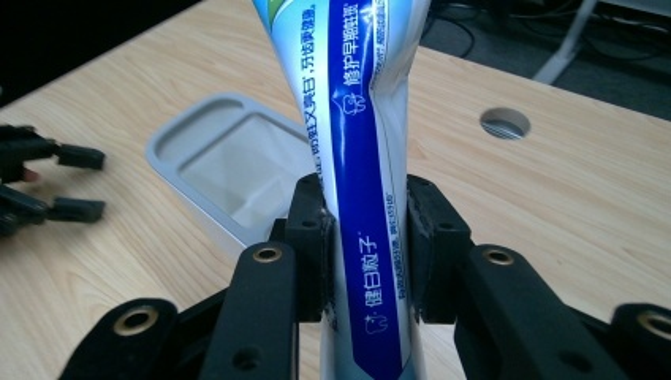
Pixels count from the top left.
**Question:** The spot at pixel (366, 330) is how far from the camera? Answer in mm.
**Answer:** 83 millimetres, roughly.

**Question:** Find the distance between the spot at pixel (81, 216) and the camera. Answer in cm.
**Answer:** I'd estimate 30.5 centimetres.

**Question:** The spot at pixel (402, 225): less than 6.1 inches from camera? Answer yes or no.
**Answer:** yes

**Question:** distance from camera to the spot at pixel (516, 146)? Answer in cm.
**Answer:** Its depth is about 33.7 centimetres.

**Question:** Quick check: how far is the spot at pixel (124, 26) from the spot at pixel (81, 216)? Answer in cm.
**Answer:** Best guess: 49.8 centimetres.

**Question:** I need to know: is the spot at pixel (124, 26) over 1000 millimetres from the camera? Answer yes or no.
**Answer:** no

